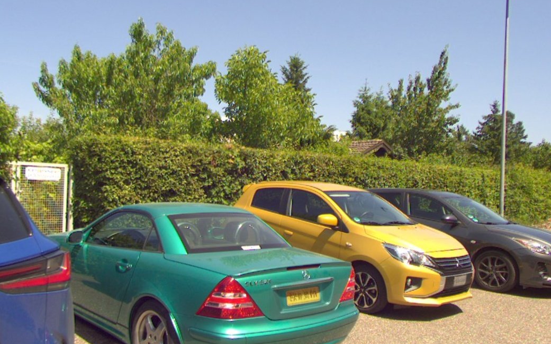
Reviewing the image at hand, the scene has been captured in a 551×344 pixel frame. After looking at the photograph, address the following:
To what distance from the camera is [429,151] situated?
22.2m

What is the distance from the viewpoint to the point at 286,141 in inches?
551

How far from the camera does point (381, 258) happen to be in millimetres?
6355

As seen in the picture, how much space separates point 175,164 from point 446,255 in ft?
18.4

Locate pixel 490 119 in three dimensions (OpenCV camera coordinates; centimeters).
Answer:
(2554, -595, 6690)

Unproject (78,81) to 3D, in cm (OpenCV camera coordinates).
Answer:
(-428, -190, 1107)

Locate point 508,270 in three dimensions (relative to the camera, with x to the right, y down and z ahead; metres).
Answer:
(3.47, 1.44, 8.32)

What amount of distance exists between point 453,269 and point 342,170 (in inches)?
316

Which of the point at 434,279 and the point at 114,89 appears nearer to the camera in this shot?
the point at 434,279

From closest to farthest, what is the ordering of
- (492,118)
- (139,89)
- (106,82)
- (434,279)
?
(434,279), (139,89), (106,82), (492,118)

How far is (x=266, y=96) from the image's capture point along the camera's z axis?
40.2 feet

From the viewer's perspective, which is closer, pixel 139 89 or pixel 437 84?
pixel 139 89

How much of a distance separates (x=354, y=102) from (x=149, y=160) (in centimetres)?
4219

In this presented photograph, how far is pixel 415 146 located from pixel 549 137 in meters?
15.1

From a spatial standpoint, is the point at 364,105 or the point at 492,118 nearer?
the point at 364,105

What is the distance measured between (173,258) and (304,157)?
9358mm

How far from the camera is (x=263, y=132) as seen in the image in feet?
43.0

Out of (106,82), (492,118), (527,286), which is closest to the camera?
(527,286)

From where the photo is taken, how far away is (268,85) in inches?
497

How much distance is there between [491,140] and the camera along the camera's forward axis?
64.8 metres

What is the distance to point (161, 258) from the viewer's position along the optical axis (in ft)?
12.9

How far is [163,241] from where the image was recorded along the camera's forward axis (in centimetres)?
407

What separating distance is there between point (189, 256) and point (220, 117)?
1028 cm
